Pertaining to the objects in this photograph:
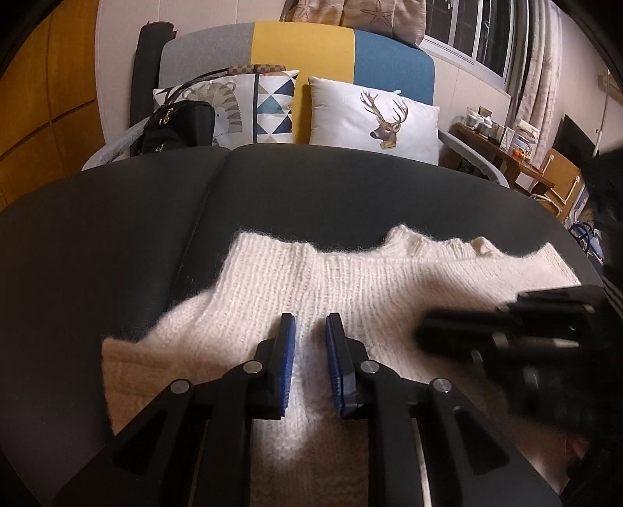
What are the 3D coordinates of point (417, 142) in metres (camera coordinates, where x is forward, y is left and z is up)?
(0.736, -0.406, 0.431)

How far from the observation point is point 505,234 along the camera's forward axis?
0.261 meters

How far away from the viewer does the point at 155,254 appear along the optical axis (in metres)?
0.180

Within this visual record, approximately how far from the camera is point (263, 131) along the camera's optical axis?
67.1 centimetres

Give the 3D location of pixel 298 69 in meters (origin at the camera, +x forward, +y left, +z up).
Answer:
(0.655, 0.029, 0.680)

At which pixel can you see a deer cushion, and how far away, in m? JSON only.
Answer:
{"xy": [374, 117], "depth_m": 0.677}

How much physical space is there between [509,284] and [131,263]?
32.6 cm

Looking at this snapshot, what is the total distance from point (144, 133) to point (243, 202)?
69.4cm

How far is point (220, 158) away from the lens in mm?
318

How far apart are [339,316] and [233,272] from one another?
6.1 cm

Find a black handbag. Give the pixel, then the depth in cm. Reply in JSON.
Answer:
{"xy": [179, 125], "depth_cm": 54.3}

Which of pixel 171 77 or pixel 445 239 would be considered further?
pixel 171 77

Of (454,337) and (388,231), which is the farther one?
(388,231)

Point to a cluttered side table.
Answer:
(502,152)

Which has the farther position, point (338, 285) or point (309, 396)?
point (338, 285)

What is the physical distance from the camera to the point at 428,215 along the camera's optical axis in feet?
0.844

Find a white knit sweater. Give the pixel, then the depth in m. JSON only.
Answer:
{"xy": [389, 281], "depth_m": 0.143}

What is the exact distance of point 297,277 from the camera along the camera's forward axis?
0.428 feet

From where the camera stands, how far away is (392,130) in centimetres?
69.9

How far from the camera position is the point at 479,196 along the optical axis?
1.105ft

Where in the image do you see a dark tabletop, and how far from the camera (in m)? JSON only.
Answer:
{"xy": [312, 187], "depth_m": 0.271}

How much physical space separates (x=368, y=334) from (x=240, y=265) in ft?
0.255
